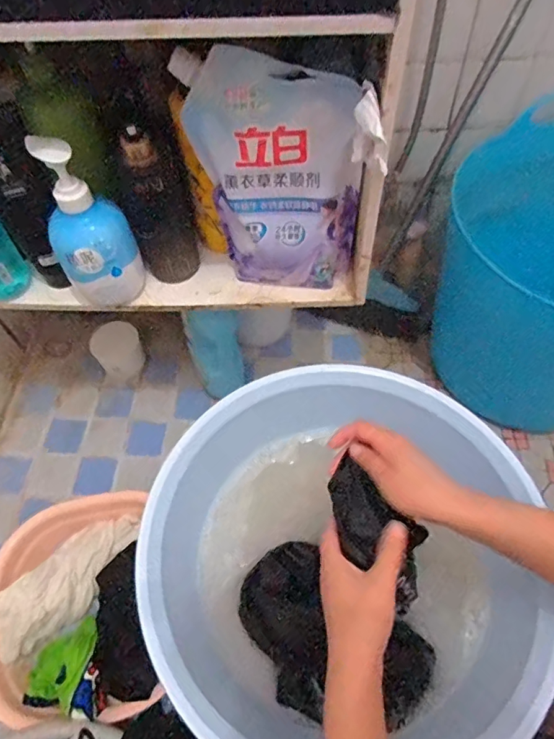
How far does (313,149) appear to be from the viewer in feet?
1.523

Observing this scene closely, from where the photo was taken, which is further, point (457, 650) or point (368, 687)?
point (457, 650)

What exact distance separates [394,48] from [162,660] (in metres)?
0.515

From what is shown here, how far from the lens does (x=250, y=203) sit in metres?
0.509

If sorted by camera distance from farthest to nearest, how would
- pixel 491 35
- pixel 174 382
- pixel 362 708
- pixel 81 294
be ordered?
pixel 174 382, pixel 491 35, pixel 81 294, pixel 362 708

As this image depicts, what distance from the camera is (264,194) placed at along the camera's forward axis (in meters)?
0.502

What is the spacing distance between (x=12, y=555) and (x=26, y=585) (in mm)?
50

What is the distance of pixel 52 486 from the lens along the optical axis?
31.46 inches

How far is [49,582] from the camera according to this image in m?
0.641

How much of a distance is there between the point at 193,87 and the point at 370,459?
38.8 cm

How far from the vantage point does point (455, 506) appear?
392mm

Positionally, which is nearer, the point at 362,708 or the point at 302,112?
the point at 362,708

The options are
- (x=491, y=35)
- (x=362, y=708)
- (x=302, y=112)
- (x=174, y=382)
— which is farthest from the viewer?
(x=174, y=382)

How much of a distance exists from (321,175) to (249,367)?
0.464m

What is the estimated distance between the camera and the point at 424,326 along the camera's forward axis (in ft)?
3.195

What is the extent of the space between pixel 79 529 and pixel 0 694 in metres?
0.205

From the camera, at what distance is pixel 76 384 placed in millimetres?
913

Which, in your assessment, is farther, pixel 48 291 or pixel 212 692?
pixel 48 291

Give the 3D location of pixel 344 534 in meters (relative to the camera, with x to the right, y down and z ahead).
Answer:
(0.060, 0.147, 0.415)

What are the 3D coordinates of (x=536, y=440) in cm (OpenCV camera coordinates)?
(47.2, 12.9, 84.9)

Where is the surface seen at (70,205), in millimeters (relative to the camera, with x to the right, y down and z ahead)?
(-219, -174, 496)

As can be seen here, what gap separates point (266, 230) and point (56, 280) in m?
0.287

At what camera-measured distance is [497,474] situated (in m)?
0.504
